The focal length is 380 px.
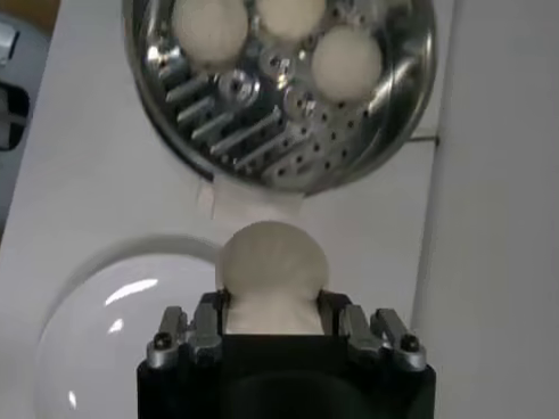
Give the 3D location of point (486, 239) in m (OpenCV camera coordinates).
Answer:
(0.274, 0.040, 0.516)

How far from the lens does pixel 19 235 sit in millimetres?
462

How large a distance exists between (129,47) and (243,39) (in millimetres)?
123

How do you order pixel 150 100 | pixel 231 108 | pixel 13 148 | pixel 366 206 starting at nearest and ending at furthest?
pixel 150 100
pixel 231 108
pixel 366 206
pixel 13 148

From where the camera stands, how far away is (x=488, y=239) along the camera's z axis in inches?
20.17

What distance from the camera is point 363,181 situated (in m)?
0.588

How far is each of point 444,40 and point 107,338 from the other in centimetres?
69.2

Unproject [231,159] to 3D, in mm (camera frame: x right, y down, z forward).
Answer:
(-50, -51, 390)

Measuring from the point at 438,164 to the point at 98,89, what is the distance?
1.713 feet

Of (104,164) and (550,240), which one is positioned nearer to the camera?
(550,240)

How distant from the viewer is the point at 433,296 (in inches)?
23.00

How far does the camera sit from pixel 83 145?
1.608 feet

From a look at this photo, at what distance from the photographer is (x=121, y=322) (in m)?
0.479

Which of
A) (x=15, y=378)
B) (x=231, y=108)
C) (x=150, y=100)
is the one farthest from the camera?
(x=15, y=378)

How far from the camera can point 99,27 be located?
19.96 inches

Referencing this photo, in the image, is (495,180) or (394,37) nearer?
(394,37)

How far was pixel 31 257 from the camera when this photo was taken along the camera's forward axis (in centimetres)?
46.3

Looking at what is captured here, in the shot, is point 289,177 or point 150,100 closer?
point 150,100

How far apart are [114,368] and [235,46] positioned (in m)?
0.419

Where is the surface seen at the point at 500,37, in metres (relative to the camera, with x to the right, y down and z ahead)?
(0.312, -0.244, 0.554)

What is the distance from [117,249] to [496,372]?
0.501 m

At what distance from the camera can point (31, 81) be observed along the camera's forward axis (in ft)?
3.032

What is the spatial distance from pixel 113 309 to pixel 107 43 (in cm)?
36.1
